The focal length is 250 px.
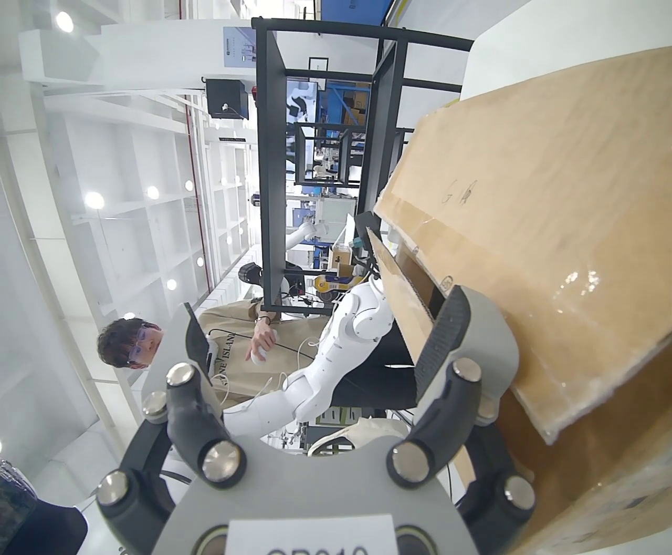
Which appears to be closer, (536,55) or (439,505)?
(439,505)

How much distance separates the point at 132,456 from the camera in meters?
0.068

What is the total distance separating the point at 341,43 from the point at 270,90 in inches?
127.13

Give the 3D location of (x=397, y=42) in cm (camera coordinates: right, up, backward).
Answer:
(17.2, 59.8, -57.9)

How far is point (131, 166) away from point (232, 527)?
4990 mm

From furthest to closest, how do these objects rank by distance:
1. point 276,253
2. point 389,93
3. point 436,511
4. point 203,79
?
point 203,79 → point 276,253 → point 389,93 → point 436,511

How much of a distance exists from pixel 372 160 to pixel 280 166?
1.006ft

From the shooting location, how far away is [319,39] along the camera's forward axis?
2.797m

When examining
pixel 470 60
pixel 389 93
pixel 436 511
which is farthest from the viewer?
pixel 389 93

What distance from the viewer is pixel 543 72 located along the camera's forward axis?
0.920 feet

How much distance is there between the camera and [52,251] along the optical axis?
2.715 m

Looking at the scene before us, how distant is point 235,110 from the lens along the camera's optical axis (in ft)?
9.964

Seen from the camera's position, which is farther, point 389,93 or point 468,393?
point 389,93

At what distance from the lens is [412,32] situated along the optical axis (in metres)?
0.571

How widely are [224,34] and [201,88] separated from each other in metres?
0.669

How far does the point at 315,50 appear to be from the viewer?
2826 millimetres

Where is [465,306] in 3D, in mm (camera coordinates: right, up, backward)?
(47, -8, -86)

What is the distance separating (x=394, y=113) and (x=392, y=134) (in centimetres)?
5.3

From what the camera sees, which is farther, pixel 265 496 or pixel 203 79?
pixel 203 79

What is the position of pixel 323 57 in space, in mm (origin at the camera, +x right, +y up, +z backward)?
(-57, 2688, -2833)

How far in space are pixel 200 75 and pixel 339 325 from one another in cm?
387.9

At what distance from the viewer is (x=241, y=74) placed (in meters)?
2.887

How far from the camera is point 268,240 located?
0.731 m
